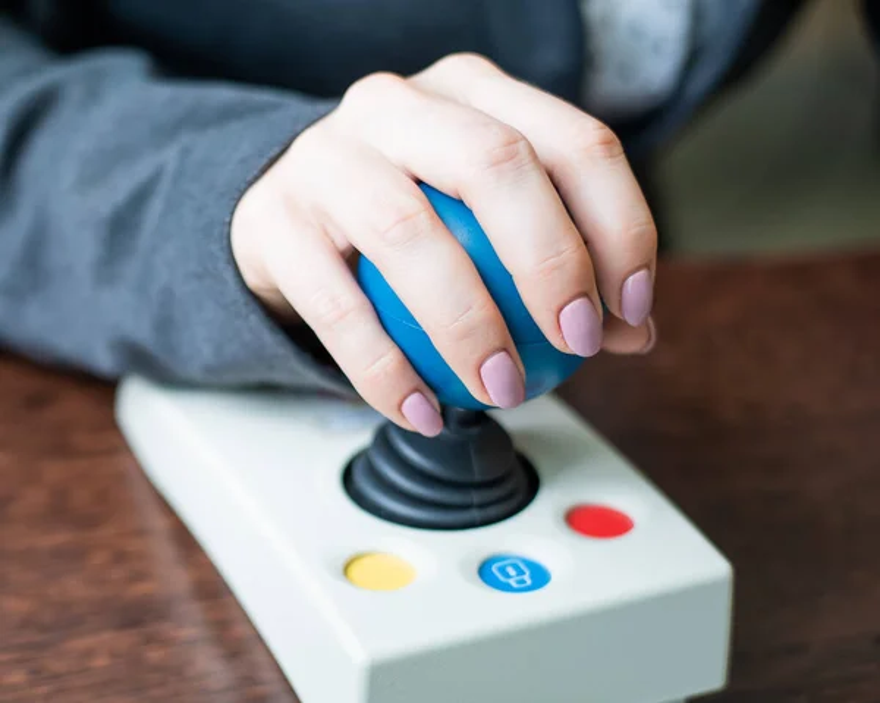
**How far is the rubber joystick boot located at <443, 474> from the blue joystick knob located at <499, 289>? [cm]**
6.9 centimetres

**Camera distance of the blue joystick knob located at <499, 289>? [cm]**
49.1 centimetres

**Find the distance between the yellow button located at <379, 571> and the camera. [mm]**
508 millimetres

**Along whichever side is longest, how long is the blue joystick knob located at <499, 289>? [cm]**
6.1 centimetres

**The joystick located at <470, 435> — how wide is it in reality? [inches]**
2.1 inches

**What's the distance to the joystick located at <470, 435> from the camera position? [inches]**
21.3 inches

